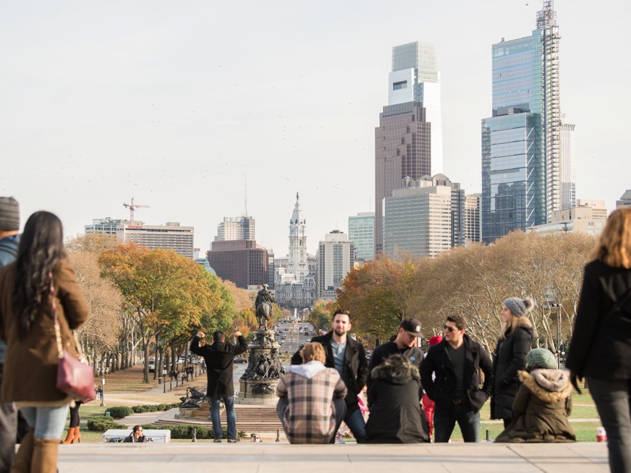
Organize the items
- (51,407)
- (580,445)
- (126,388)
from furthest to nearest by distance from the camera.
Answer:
(126,388)
(580,445)
(51,407)

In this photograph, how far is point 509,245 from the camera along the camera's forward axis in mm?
67048

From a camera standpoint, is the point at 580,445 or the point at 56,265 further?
the point at 580,445

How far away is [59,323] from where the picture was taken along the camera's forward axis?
254 inches

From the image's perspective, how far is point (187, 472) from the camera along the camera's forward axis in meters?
8.62

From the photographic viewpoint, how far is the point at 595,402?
6.73 metres

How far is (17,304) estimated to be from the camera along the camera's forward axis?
20.8 ft

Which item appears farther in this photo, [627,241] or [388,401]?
[388,401]

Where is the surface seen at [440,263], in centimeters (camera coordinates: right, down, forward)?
(1084, 236, 7729)

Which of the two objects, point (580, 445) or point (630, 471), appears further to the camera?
point (580, 445)

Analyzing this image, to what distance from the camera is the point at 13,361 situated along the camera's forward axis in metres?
6.33

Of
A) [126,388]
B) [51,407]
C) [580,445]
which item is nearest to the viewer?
[51,407]

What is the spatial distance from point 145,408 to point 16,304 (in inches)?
1559

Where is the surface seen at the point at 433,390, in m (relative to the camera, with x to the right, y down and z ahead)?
(1.56, 2.05, 11.79)

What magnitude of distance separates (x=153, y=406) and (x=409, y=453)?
3750cm

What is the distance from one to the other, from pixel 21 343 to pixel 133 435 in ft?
54.2

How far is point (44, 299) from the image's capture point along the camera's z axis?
252 inches

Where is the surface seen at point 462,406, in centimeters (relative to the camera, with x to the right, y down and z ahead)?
(192, 221, 1160)

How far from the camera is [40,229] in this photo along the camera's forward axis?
646 centimetres

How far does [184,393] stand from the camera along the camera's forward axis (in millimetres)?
60502

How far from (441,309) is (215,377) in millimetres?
52562

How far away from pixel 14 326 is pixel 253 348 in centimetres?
3543

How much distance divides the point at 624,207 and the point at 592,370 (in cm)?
134
